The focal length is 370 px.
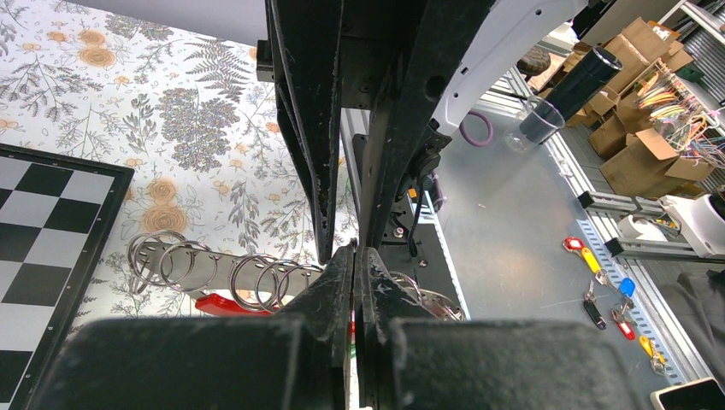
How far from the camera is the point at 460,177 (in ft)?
2.13

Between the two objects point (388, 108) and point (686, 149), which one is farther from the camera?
point (686, 149)

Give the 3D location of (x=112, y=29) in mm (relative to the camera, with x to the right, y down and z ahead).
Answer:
(-371, -265, 535)

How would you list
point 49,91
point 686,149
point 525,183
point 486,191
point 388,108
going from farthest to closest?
1. point 686,149
2. point 525,183
3. point 486,191
4. point 49,91
5. point 388,108

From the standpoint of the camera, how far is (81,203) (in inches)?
14.12

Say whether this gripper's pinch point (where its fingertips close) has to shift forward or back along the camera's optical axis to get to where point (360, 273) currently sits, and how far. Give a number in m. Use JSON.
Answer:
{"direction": "back", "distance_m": 0.040}

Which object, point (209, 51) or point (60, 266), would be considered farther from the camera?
point (209, 51)

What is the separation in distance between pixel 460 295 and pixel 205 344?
497 millimetres

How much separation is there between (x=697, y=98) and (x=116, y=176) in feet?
11.99

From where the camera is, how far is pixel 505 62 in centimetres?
38.7

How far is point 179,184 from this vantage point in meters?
0.43

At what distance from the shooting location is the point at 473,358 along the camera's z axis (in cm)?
3.1

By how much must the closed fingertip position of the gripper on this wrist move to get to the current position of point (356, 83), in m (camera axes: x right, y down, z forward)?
(-0.001, -0.074, 0.012)

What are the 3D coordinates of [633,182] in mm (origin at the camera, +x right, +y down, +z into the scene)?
(1873, -185, 2525)

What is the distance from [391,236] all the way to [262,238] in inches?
6.70

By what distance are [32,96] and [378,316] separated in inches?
21.47

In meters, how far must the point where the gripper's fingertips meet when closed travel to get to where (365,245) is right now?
0.007

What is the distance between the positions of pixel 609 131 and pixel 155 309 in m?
3.44

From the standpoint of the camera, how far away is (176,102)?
0.50m

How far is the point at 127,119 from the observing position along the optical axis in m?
0.46

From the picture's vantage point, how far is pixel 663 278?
739mm

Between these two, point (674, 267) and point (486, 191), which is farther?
point (674, 267)

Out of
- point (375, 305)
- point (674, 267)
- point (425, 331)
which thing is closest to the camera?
point (425, 331)

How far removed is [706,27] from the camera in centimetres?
325.4

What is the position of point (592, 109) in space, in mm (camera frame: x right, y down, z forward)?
(1965, -856, 3141)

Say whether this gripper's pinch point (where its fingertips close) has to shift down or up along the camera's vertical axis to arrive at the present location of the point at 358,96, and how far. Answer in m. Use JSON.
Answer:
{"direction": "up", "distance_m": 0.071}

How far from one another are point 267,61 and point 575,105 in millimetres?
751
